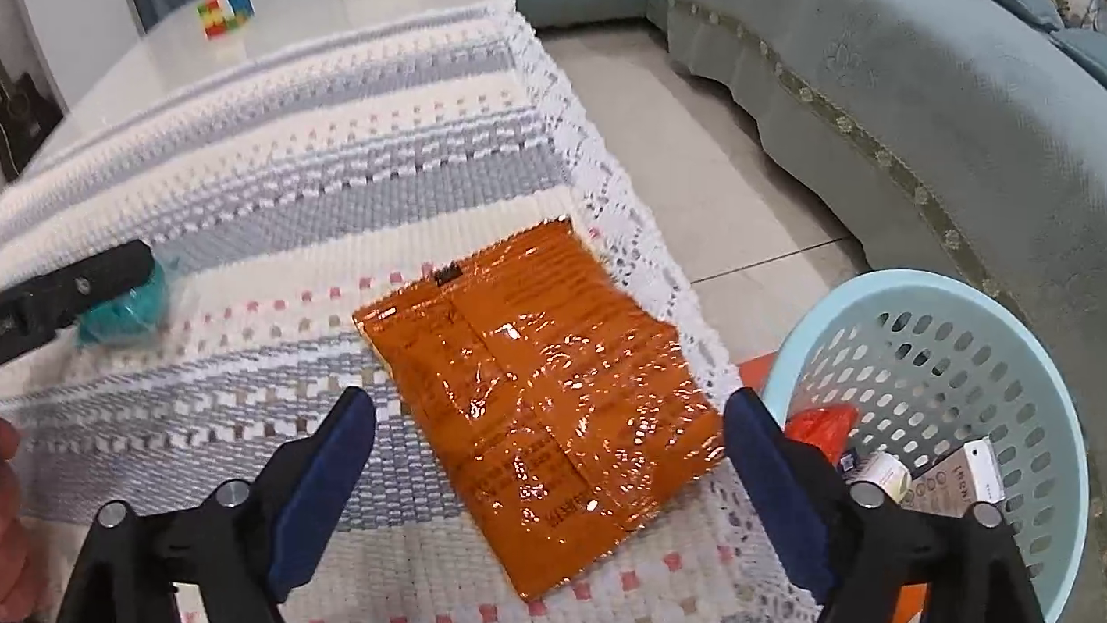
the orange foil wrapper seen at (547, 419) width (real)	8 centimetres
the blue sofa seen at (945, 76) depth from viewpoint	40 centimetres
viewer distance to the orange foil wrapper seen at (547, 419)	13 centimetres
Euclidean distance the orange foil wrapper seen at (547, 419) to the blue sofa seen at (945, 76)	61 centimetres
